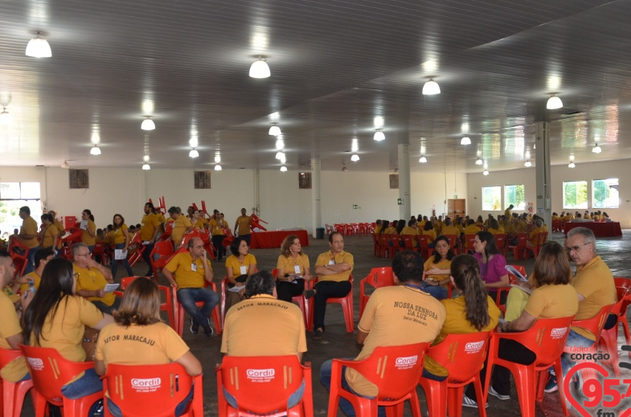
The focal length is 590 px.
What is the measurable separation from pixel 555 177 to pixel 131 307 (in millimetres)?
30891

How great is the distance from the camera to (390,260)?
1501cm

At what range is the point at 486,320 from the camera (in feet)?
11.8

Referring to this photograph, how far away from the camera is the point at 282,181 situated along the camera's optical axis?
29393 millimetres

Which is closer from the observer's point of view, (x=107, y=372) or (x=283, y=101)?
(x=107, y=372)

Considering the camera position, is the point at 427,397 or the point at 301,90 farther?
the point at 301,90

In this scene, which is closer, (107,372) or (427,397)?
(107,372)

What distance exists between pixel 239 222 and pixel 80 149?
217 inches

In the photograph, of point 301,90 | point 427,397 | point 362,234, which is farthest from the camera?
point 362,234

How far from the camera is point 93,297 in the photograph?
555cm

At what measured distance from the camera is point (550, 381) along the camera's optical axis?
182 inches

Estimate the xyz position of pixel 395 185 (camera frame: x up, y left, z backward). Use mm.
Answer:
(1294, -4412, -32802)

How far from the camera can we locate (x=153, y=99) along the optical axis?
995cm

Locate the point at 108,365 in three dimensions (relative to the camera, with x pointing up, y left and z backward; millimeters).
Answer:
(-778, 1025, -2876)

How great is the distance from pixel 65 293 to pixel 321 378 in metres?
1.61

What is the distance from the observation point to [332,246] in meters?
6.75

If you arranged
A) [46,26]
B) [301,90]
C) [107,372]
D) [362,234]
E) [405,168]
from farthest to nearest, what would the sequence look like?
1. [362,234]
2. [405,168]
3. [301,90]
4. [46,26]
5. [107,372]

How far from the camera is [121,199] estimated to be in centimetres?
2562

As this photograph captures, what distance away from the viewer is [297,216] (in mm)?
29859

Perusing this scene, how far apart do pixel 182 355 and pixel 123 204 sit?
79.0ft

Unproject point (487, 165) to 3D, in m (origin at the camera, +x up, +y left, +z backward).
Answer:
(2.11, -8.53, -29.48)

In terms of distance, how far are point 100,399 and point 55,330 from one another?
1.59 feet

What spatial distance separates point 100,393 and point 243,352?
914 millimetres
